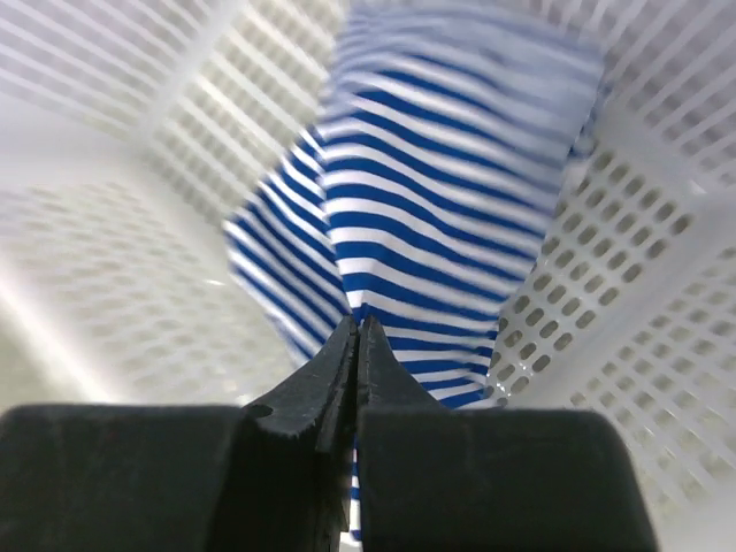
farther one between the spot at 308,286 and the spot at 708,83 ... The spot at 308,286
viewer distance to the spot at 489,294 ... 197mm
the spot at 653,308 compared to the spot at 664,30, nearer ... The spot at 664,30
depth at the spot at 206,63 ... 266mm
